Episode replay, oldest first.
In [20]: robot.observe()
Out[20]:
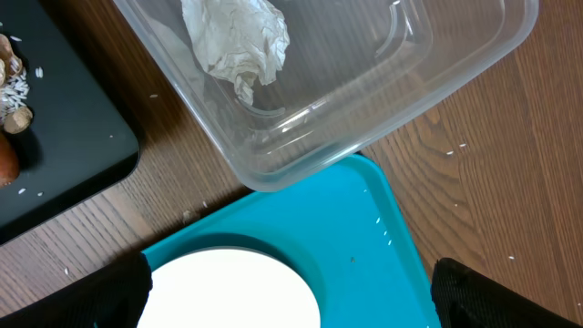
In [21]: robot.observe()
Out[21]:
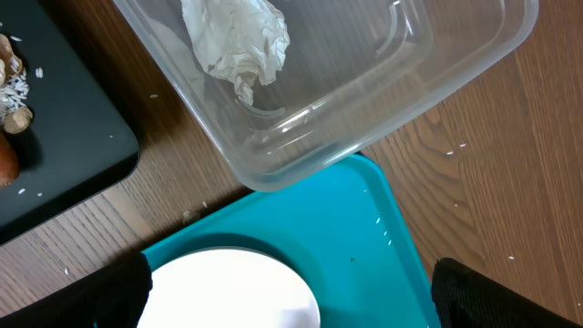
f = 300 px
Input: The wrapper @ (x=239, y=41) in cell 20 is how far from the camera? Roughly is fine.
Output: 19cm
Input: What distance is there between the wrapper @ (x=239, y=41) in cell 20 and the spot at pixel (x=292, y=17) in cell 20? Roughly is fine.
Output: 7cm
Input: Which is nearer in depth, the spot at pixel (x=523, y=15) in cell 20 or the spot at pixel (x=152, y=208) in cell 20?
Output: The spot at pixel (x=523, y=15) in cell 20
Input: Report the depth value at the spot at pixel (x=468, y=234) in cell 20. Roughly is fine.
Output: 32cm
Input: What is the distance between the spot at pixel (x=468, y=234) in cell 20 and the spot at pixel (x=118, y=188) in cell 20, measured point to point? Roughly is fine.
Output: 35cm
